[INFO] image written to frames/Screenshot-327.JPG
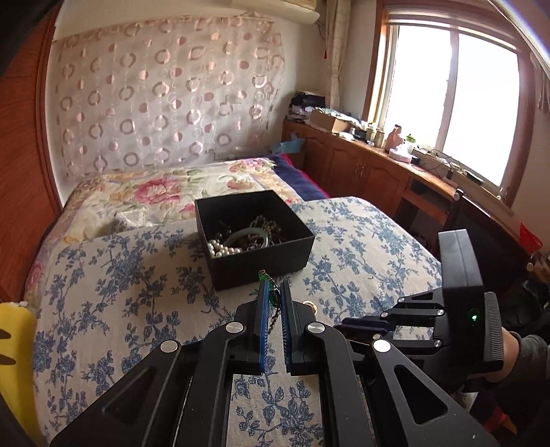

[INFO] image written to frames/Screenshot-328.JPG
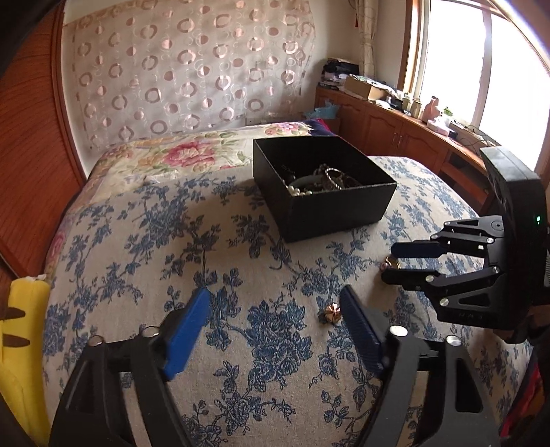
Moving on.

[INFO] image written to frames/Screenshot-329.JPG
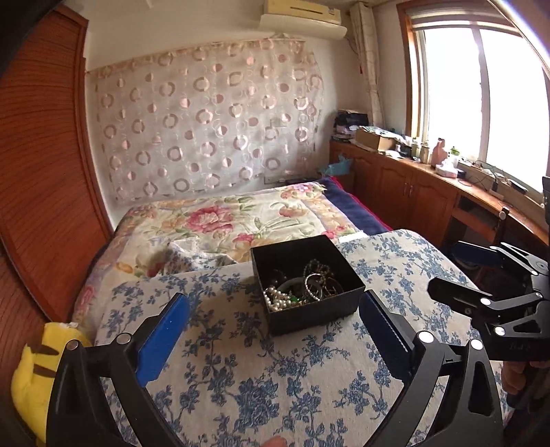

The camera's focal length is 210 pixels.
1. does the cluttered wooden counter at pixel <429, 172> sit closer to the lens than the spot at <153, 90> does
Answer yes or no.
yes
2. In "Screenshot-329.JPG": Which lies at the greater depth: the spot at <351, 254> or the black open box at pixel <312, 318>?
The spot at <351, 254>, it's more distant.
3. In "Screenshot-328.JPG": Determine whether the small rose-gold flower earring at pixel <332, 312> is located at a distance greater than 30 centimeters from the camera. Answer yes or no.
no
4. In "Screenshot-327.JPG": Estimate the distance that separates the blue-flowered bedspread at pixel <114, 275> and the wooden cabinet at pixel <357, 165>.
About 159.7 centimeters apart.
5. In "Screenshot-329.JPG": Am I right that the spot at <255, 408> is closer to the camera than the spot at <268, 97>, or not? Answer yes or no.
yes
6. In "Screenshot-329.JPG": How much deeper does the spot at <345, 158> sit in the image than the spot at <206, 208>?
The spot at <345, 158> is 67.9 centimeters farther back.
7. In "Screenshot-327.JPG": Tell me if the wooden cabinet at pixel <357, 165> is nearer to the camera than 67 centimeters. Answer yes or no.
no
